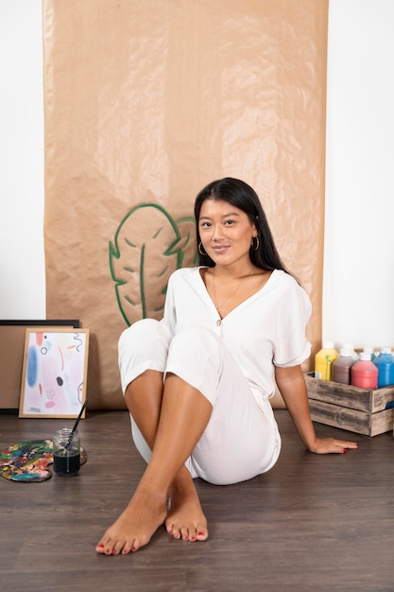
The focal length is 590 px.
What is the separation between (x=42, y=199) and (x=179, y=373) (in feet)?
3.98

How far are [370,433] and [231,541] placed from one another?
2.81 feet

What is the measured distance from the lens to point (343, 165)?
227 cm

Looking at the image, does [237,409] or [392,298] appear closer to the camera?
[237,409]

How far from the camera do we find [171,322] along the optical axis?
1.79 metres

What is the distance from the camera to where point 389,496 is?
1.52 meters

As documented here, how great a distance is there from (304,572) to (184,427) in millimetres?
366

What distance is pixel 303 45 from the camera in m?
2.17

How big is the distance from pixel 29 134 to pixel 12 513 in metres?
1.39

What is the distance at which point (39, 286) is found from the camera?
7.43 ft

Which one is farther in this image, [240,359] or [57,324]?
[57,324]

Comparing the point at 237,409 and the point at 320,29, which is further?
the point at 320,29

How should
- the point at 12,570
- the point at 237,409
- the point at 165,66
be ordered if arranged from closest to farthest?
1. the point at 12,570
2. the point at 237,409
3. the point at 165,66

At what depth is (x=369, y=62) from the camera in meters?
2.23

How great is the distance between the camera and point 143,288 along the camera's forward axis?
87.7 inches

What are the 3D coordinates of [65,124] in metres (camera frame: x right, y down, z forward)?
(-0.48, -0.63, 2.17)

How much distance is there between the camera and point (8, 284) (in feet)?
7.43

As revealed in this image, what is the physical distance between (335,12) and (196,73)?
573 millimetres

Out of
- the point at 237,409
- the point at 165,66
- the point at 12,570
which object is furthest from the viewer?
the point at 165,66

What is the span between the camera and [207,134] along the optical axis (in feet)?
7.13

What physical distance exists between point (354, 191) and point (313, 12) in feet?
2.18

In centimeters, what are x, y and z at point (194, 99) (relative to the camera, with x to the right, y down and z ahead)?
(-1, -71, 216)

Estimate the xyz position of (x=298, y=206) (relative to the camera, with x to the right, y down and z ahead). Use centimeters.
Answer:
(38, -34, 223)
